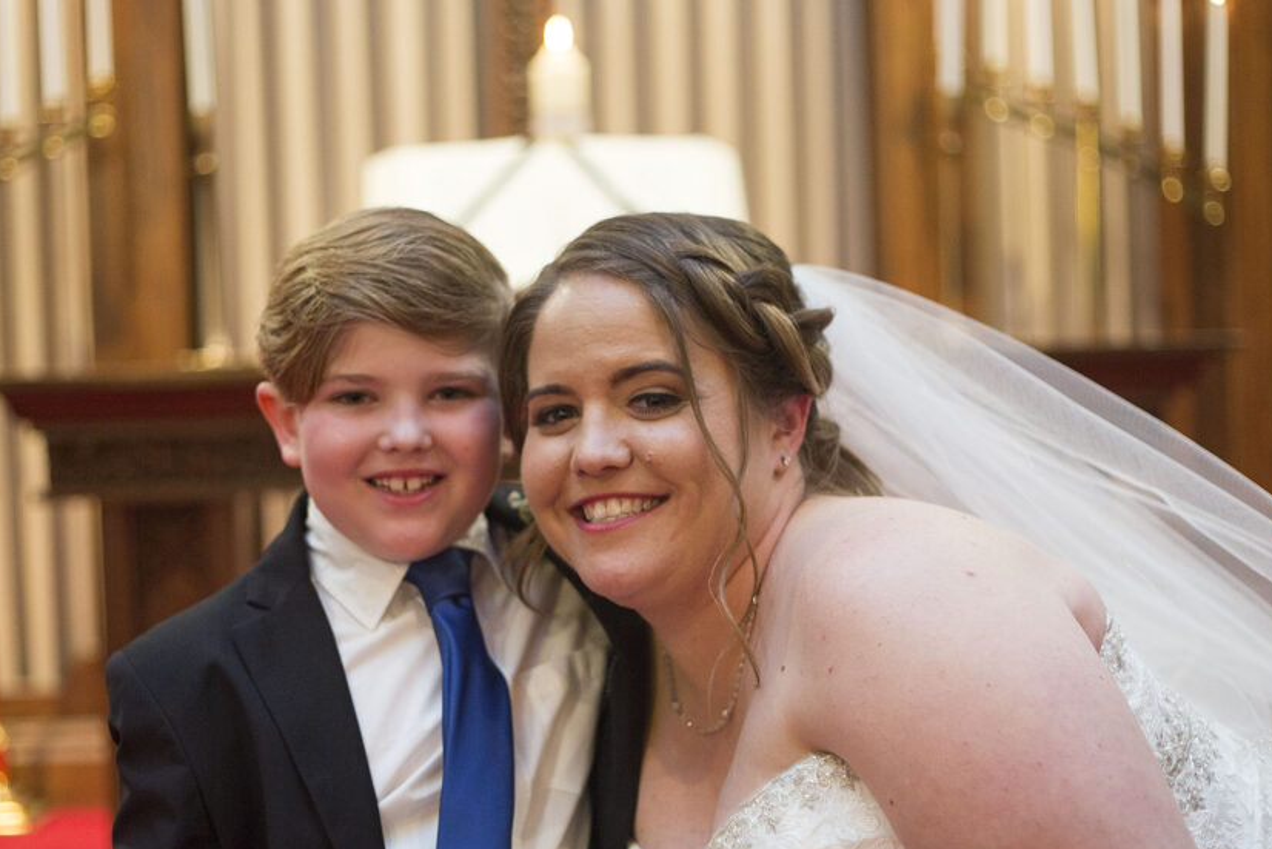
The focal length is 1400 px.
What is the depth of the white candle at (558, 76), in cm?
327.5
